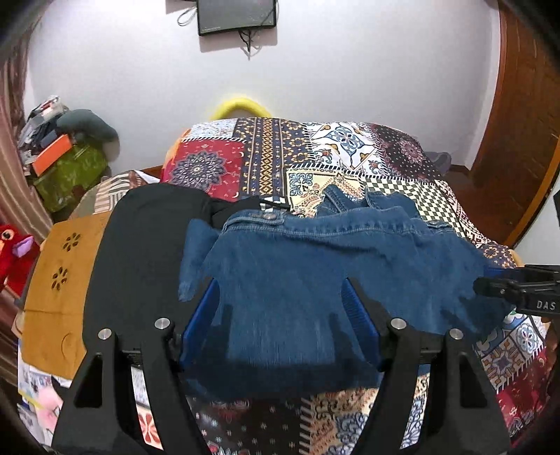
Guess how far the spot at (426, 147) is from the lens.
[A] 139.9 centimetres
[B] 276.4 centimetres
A
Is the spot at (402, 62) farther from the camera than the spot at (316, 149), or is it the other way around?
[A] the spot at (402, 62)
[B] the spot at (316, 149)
A
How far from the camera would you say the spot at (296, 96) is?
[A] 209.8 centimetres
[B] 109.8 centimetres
B
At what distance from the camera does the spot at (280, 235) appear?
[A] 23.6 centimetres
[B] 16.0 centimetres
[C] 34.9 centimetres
A
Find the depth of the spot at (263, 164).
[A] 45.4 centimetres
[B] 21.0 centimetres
A
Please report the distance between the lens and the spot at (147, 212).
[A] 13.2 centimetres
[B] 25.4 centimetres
B
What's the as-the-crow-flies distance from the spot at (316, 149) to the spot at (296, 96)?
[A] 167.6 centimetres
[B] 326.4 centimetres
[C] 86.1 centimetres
C
